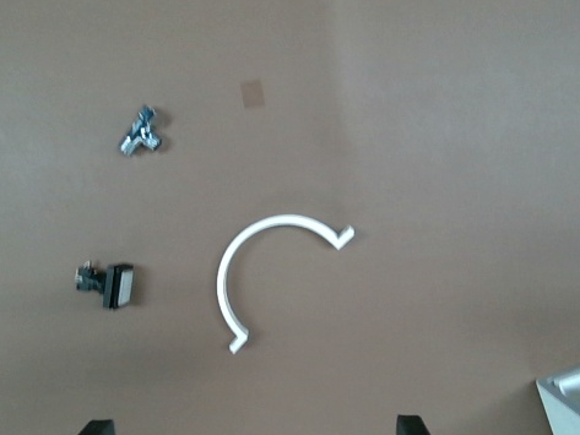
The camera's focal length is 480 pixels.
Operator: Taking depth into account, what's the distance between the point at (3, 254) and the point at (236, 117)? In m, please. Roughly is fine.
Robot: 0.32 m
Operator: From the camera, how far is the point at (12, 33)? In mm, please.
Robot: 543 mm
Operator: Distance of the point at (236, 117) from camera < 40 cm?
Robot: no
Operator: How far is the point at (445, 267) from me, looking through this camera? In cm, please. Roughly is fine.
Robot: 56 cm
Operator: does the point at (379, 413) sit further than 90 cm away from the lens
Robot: no
